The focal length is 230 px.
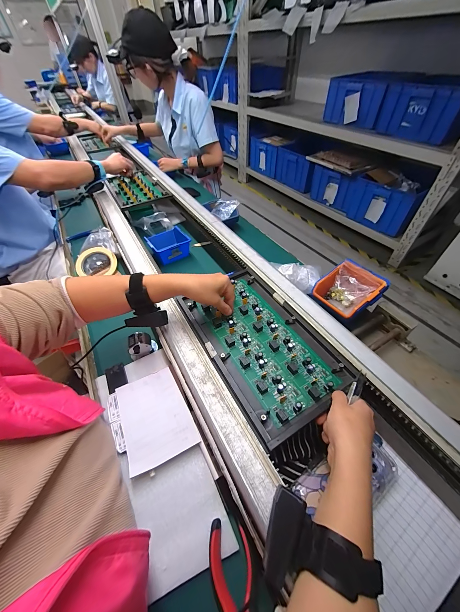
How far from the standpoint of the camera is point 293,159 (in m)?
2.401

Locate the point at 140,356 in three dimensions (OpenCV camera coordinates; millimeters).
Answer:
(-180, 102, 470)

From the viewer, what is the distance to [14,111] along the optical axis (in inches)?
48.54

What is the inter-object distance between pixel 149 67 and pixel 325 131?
5.404 ft

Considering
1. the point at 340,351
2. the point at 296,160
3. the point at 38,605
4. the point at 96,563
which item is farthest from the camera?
the point at 296,160

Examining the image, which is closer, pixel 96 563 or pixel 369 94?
pixel 96 563

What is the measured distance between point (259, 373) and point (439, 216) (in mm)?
2551

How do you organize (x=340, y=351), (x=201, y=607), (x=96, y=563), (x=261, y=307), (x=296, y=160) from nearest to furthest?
(x=96, y=563)
(x=201, y=607)
(x=340, y=351)
(x=261, y=307)
(x=296, y=160)

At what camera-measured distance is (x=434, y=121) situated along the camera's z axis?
1.417 m

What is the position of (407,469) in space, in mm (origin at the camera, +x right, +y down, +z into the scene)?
(286, 265, 376)

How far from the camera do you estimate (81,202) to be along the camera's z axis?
1.038m

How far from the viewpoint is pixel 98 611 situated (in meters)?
0.158

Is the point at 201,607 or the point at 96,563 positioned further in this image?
the point at 201,607

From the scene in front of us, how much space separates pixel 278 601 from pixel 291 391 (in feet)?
0.697

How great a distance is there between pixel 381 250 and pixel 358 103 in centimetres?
108.7

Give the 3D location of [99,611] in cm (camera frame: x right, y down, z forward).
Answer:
(-8.9, 20.9, 15.9)

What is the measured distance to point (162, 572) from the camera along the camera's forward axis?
0.275m

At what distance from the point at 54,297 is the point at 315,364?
1.374 feet

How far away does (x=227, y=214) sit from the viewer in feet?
2.942

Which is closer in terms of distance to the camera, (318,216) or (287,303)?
(287,303)

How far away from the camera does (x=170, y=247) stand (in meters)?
0.745

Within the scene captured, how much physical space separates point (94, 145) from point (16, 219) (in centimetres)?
105.2

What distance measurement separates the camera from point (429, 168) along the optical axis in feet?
5.480
